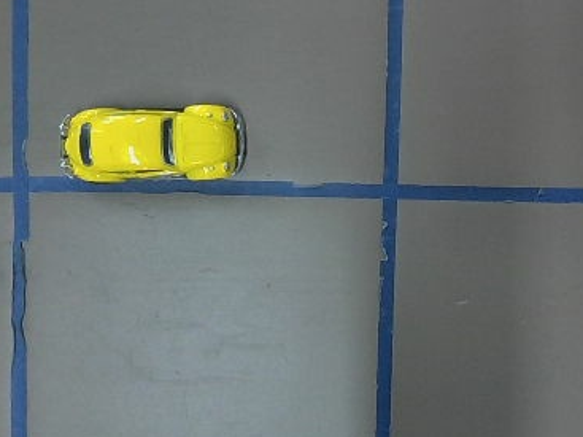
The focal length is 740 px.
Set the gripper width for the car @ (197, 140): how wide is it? 4.1 cm
